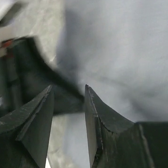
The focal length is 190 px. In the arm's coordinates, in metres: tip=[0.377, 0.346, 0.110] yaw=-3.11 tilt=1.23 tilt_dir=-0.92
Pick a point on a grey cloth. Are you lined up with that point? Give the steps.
Grey cloth: at (147, 26)
Where the gripper would land if it went straight down: (138, 85)
Offset right in the image ≈ 0.011 m
Offset up in the image ≈ 0.059 m
Image right, in the arm's axes = (cos(yaw), sin(yaw)) = (cos(-3.11), sin(-3.11)) = (-1.000, -0.032)
Image up, in the arm's axes = (-sin(yaw), cos(yaw)) = (0.032, -1.000)
Move = offset right * image right + offset up * image up = 0.011 * (-1.000, -0.032) + 0.059 * (0.032, -1.000) = (-0.009, -0.059) m
Target = tip + move = (0.377, 0.346) + (-0.009, -0.059) = (0.368, 0.287) m
Length of the move = sqrt((-0.009)^2 + (-0.059)^2) = 0.060 m
Lined up (within 0.02 m)? 0.060 >= 0.02, so no
